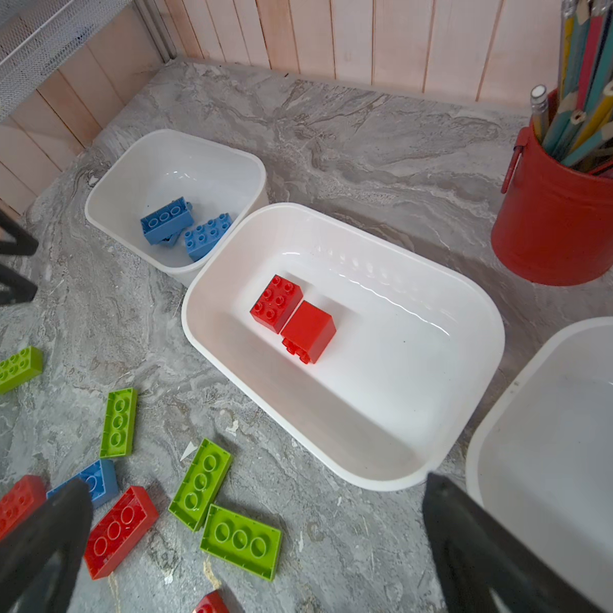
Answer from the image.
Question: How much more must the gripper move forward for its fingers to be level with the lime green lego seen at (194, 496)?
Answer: around 14 cm

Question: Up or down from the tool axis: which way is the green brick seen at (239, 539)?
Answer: down

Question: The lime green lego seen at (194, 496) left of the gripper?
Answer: yes

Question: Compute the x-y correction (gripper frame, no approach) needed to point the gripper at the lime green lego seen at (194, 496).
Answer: 6 cm left; 19 cm down

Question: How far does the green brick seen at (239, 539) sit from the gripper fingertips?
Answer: around 23 cm

